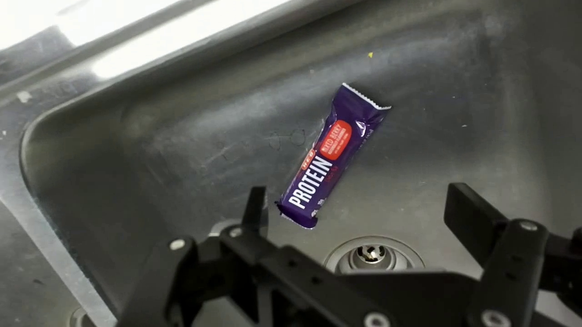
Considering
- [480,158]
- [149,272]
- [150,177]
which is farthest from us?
[150,177]

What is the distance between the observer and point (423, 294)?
8.6 centimetres

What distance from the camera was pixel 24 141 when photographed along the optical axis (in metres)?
0.21

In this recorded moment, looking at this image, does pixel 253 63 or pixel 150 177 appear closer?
pixel 253 63

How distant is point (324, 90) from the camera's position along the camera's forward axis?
29.7 cm

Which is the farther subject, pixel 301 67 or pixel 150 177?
pixel 150 177

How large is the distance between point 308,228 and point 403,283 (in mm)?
261

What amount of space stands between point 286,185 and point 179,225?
0.12 meters

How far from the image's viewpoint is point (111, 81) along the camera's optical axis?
18.7cm

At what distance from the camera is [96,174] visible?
0.27m

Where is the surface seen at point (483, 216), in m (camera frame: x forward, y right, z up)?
(0.126, 0.072, -0.022)

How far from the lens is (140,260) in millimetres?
292

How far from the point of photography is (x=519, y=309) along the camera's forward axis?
71 millimetres

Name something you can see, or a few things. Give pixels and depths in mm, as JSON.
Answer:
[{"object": "drain", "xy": [372, 254], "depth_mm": 363}]

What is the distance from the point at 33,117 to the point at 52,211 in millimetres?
70

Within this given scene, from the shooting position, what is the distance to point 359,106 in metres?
0.28

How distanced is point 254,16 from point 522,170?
0.27 m

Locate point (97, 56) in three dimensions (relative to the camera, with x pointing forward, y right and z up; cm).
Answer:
(17.8, -10.5, 5.5)
